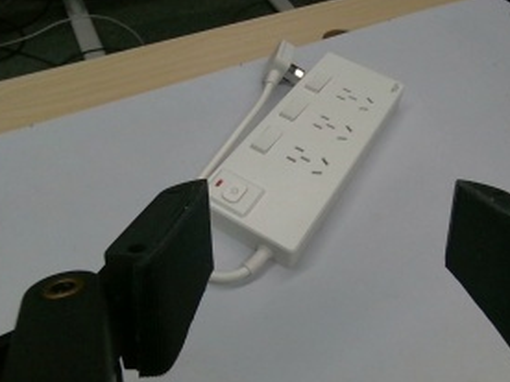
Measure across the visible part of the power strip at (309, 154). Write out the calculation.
Actual size ≈ 8.6 cm
Edge pixels: (260, 123), (346, 178)
Apparent size = √((346 - 260)² + (178 - 123)²) = 102 px
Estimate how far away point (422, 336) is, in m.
0.270
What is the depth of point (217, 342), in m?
0.256
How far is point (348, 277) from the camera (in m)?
0.287
